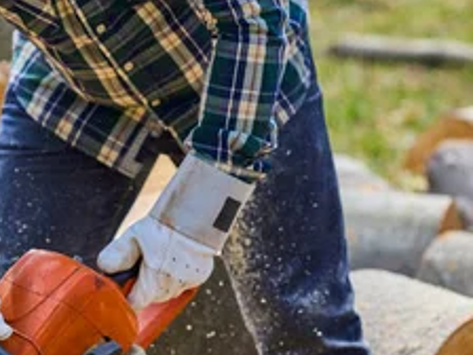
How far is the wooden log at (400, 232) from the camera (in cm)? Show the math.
Opposite edges: (345, 227), (459, 227)
True size ~ 29.7 cm
Size in pixels = 459 - 345 = 114 px
Focal length ~ 3340 px
Distance from the camera = focal length * true size / size in pixels = 3340 * 29.7 / 114 = 870.2 cm
